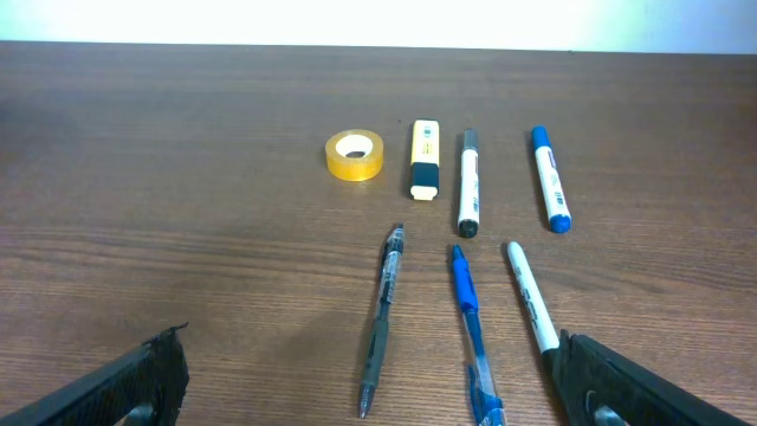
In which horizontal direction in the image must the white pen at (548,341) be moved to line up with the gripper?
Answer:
Left
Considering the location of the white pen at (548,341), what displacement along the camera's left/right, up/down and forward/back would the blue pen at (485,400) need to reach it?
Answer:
4.4 centimetres right, 2.4 centimetres up, 2.2 centimetres forward
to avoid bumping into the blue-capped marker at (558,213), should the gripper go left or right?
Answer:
Left
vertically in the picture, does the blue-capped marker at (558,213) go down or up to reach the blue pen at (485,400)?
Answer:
Down
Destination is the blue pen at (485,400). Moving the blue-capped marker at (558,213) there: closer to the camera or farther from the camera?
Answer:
Closer
